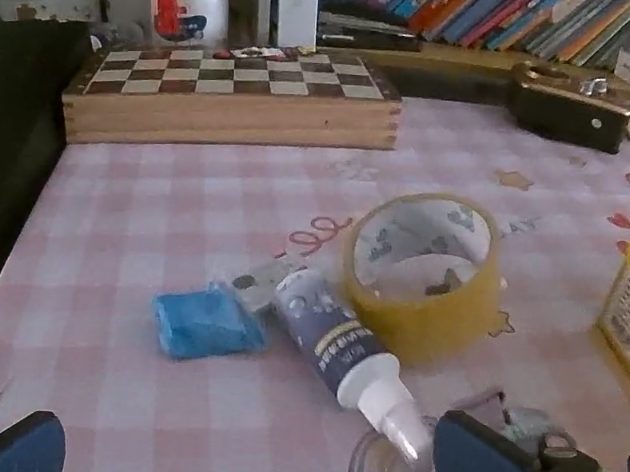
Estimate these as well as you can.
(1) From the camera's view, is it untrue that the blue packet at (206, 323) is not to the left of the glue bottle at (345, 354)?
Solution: yes
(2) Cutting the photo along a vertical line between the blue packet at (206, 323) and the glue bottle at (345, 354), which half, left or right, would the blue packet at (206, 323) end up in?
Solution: left
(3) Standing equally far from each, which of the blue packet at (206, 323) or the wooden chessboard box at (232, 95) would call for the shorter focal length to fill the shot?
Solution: the wooden chessboard box
